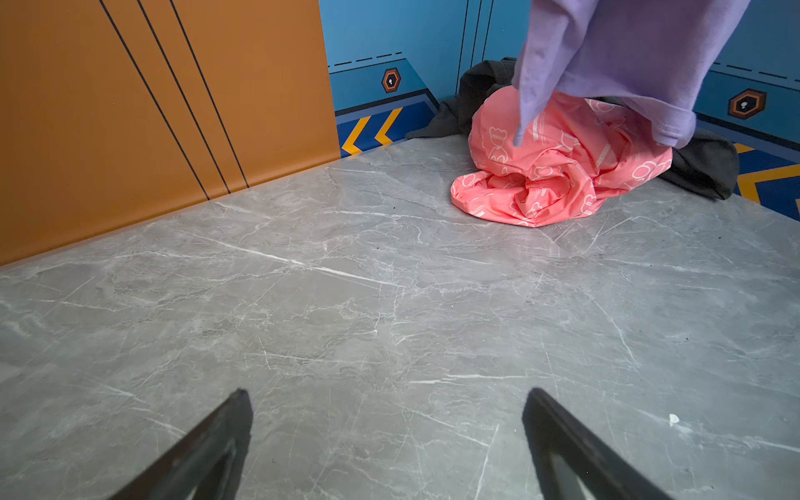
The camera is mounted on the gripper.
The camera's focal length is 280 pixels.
(1) To get the coral-pink cloth at 590,153 to the horizontal middle of the wrist-camera image, which way does it need to be moved sideways?
Solution: left
(2) Which vertical image direction gets the gripper lined up with the coral-pink cloth at 590,153?
Solution: up
(3) Judging by the image, which way, down or up, should the coral-pink cloth at 590,153 go to reach the lavender cloth at 648,59?
Solution: up
(4) Is the robot hand farther left than the lavender cloth at 648,59? (yes/no)
Solution: Yes.
(5) Along the gripper's pointing axis, does a displacement of 0.2 m bring the fingertips beyond the plane level with the lavender cloth at 648,59? (yes/no)
Solution: No.
